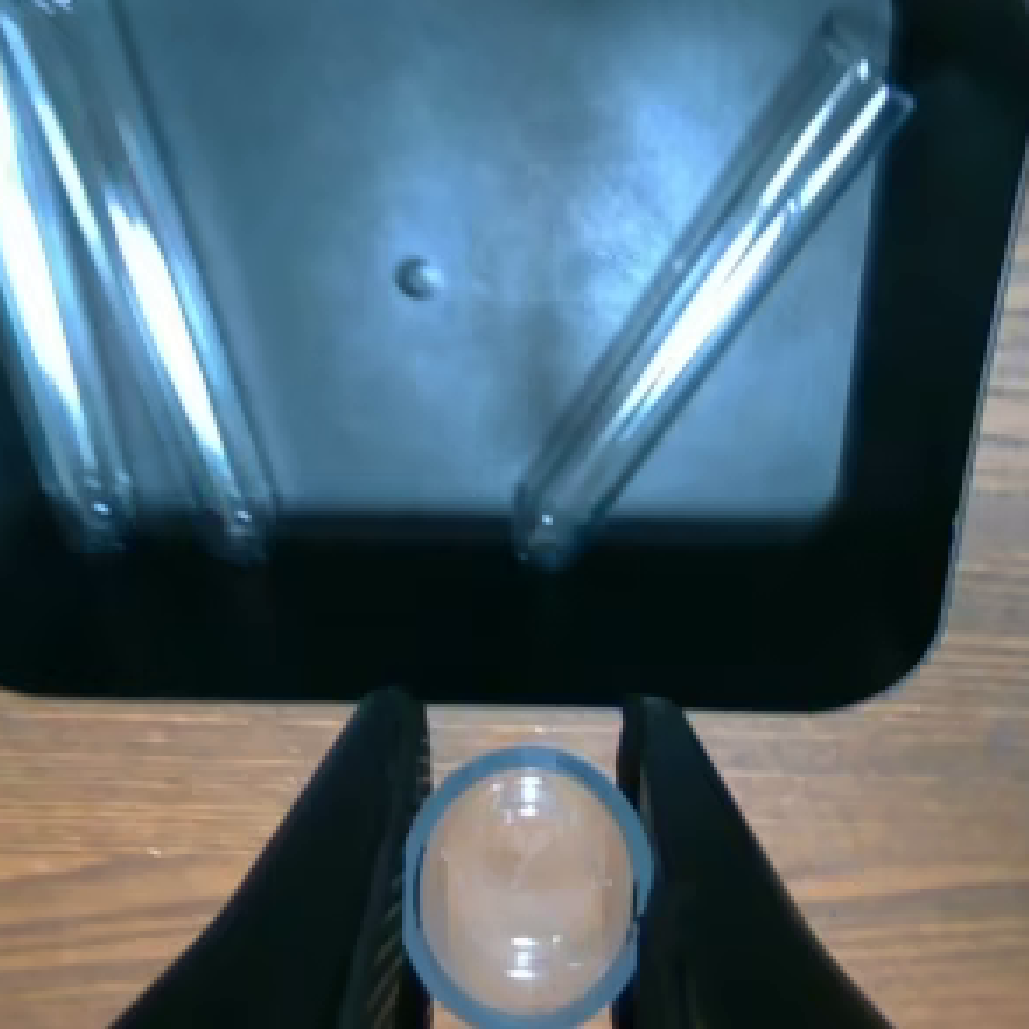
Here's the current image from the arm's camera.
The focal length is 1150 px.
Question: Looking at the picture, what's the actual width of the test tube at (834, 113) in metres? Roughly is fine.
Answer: 0.02

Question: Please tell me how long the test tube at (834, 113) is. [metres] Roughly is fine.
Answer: 0.12

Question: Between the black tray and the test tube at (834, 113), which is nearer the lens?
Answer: test tube

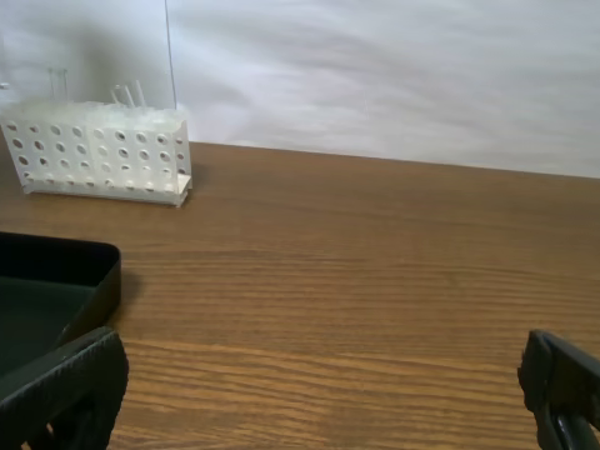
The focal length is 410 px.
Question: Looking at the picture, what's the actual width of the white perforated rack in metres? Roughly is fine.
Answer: 0.10

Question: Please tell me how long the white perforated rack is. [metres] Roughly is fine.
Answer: 0.18

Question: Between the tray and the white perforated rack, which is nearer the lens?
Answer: tray

